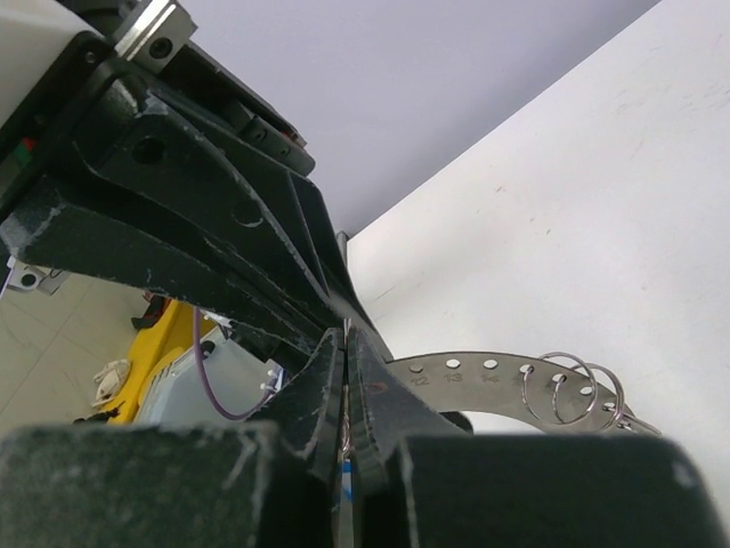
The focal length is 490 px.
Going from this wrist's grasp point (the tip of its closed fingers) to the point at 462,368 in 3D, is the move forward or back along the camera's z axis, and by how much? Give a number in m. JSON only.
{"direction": "forward", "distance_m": 0.029}

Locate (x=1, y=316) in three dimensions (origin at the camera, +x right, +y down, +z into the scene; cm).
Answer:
(-196.7, 23.2, 258.5)

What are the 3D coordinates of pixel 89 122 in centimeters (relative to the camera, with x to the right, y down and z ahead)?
(-6.3, -3.4, 11.0)

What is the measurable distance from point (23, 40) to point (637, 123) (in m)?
0.566

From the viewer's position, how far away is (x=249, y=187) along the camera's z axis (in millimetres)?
137

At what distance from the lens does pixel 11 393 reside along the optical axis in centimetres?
244.7

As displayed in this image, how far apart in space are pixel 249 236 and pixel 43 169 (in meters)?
0.053

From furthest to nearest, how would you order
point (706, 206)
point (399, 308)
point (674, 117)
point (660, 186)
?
point (399, 308), point (674, 117), point (660, 186), point (706, 206)

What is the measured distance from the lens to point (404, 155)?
0.804m

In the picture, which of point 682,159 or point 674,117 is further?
point 674,117

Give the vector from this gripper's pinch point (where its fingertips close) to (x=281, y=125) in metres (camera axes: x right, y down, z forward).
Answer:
(-0.026, -0.074, 0.033)

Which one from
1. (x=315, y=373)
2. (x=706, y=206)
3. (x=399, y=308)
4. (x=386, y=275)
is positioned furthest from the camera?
(x=386, y=275)

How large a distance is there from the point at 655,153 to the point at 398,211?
381 mm

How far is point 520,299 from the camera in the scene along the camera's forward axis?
1.551ft

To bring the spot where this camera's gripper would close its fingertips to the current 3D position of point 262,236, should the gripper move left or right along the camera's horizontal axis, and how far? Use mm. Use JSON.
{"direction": "left", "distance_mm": 25}

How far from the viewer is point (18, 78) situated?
11.1cm

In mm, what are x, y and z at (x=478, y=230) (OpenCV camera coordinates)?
(137, -53, 600)

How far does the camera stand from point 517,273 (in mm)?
500

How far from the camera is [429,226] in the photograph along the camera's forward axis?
686 mm

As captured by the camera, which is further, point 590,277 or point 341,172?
point 341,172

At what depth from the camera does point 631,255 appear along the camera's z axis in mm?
419

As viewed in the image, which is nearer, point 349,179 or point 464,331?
point 464,331

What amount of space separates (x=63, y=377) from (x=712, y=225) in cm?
311.4

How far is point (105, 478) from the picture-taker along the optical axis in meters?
0.030

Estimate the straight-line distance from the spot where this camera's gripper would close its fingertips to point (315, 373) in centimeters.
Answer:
4.7

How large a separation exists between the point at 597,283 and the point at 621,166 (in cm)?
15.2

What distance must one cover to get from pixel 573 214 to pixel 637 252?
0.318 feet
